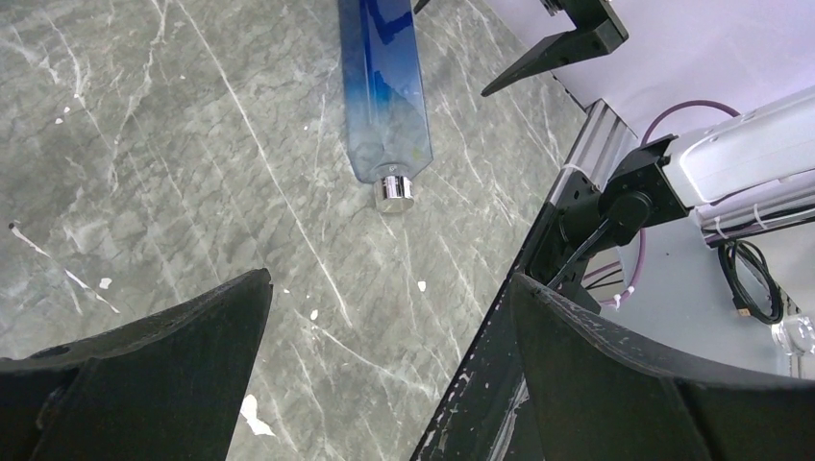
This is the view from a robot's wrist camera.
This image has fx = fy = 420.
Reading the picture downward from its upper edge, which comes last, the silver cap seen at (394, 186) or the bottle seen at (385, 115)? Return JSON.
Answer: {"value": "the silver cap"}
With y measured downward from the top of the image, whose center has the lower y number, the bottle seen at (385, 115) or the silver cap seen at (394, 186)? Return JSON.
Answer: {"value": "the bottle"}
